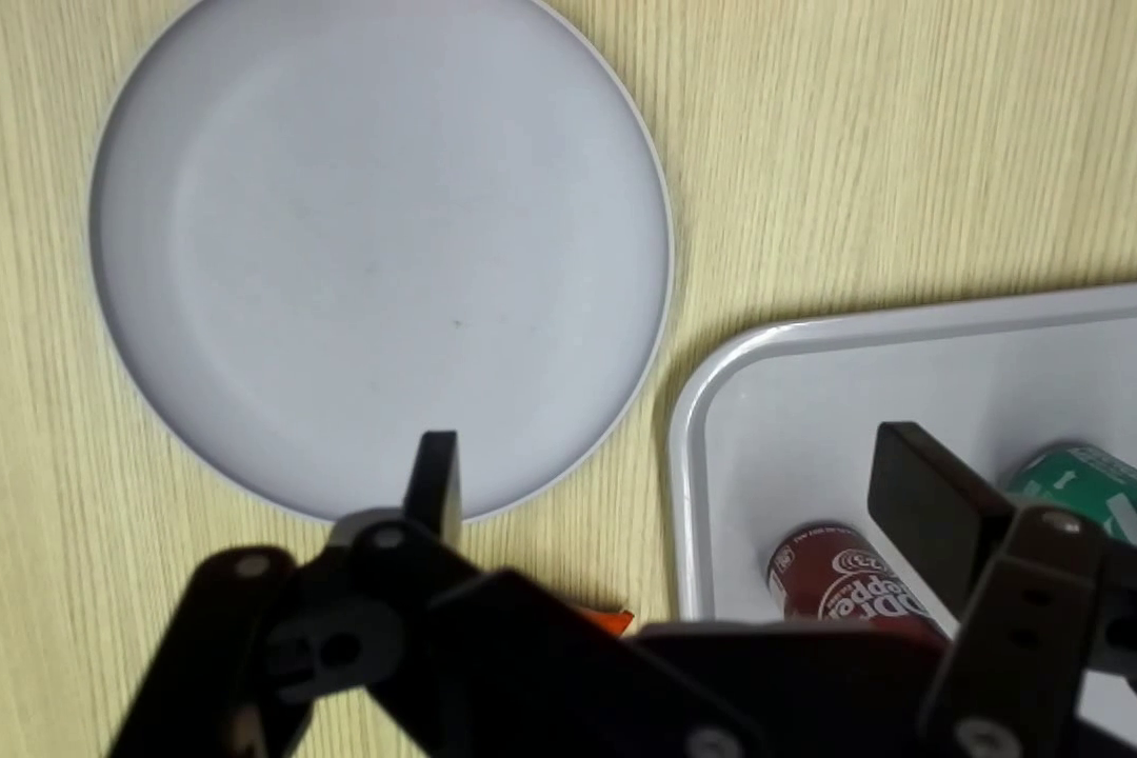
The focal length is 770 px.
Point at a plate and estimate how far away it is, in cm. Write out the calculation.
Pixel: (381, 240)
Edge pixels: (91, 260), (672, 260)
Size in the image = 672 − 91 = 581 px
Real size ≈ 26.5 cm
Depth = focal length × real size / size in the image = 770 × 26.5 / 581 = 35.1 cm
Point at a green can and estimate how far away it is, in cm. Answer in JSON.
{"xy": [1074, 477], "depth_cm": 35.4}
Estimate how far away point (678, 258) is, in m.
0.362
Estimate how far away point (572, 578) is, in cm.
41.0
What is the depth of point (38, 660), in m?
0.427
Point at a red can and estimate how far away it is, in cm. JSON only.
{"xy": [831, 577], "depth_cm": 35.0}
